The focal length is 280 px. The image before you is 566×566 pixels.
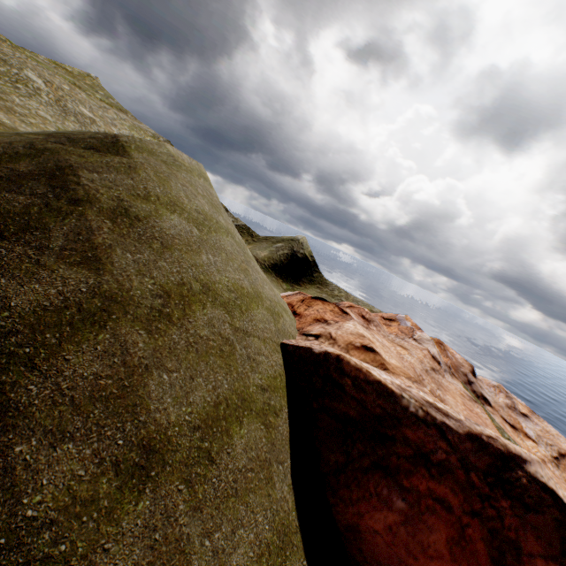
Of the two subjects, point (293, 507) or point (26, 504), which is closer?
point (26, 504)

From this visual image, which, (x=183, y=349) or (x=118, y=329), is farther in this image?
(x=183, y=349)

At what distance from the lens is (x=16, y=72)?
26.5m

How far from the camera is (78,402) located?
5.79m

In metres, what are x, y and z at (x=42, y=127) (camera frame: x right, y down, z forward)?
(-18.75, -12.12, 22.09)

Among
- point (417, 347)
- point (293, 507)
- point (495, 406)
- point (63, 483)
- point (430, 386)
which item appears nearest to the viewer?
point (63, 483)

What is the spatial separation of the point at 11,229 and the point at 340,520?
43.0ft

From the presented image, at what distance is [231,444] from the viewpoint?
775 cm

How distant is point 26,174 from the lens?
814 centimetres

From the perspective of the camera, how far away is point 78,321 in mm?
6492

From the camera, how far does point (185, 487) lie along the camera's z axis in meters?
6.45

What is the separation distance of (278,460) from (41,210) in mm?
9864

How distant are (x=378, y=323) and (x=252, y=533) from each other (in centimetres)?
1454

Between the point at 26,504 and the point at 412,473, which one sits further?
the point at 412,473

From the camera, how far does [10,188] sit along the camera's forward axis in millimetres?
7691

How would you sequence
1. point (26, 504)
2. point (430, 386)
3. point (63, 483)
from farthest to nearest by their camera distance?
point (430, 386) > point (63, 483) > point (26, 504)

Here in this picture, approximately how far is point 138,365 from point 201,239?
17.3 feet

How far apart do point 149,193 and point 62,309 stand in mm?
5064

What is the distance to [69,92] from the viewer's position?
3167 cm

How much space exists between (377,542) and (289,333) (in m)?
7.87

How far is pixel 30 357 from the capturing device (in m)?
5.68

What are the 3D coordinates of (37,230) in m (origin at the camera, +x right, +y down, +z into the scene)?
(-6.17, -1.32, 7.11)

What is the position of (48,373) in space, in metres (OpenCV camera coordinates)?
(-4.75, 1.83, 5.72)
